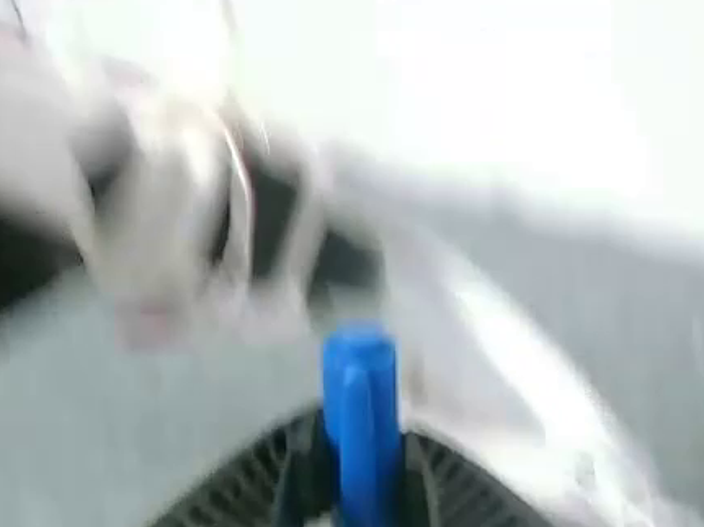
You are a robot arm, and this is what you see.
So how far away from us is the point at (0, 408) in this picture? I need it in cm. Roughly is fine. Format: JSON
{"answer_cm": 59}
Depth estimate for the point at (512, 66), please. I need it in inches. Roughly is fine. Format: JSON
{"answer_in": 24}
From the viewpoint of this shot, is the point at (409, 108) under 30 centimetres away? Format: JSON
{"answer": false}
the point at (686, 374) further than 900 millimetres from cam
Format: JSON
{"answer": false}
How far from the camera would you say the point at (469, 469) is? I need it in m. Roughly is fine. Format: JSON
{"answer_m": 0.11}
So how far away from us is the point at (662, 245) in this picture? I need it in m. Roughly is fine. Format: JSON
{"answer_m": 0.54}
